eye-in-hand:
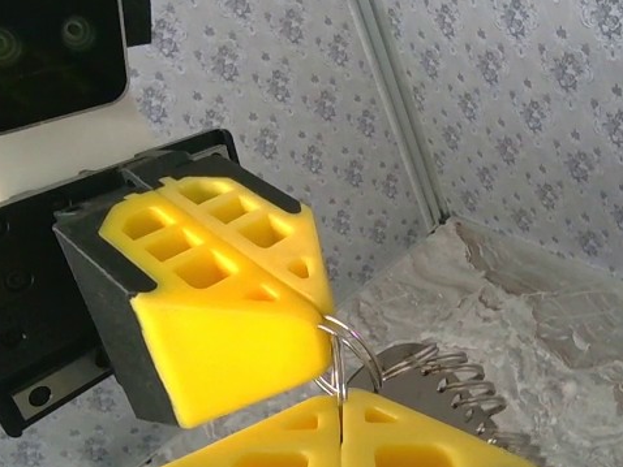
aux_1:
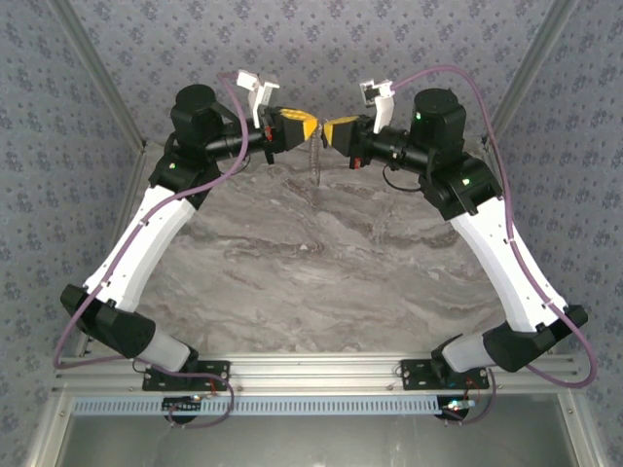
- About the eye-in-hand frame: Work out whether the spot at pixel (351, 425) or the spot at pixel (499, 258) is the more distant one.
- the spot at pixel (499, 258)
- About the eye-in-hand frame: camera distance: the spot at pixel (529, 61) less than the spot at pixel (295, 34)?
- yes
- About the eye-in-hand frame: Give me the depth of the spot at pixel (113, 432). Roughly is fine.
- 31 inches
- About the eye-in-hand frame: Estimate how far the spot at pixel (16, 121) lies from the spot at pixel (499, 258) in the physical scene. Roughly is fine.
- 30 inches
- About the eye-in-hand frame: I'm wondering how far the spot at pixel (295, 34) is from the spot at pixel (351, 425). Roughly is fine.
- 29 inches
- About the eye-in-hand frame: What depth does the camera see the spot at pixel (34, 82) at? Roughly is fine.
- 5 inches
